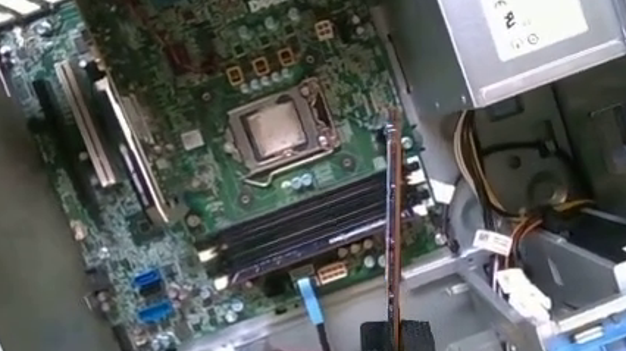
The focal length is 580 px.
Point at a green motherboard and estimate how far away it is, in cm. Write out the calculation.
Location: (249, 80)
Edge pixels: (53, 182), (390, 71)
Apparent span = √((390 − 53)² + (182 − 71)²) = 355 px
Physical span ≈ 24.4 cm
Depth = focal length × physical span / apparent span = 580 × 24.4 / 355 = 39.9 cm
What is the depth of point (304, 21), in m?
0.40
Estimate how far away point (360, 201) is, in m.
0.40
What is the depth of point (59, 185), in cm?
39.6
